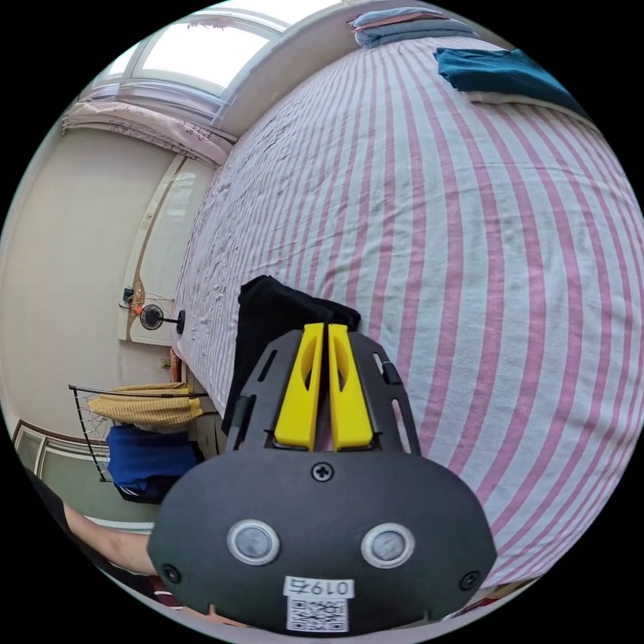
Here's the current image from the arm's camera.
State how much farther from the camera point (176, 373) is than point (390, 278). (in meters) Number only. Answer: 1.374
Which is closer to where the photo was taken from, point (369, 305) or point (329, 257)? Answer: point (369, 305)
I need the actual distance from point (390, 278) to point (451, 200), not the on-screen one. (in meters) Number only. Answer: 0.139
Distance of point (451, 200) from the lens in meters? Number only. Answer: 0.177
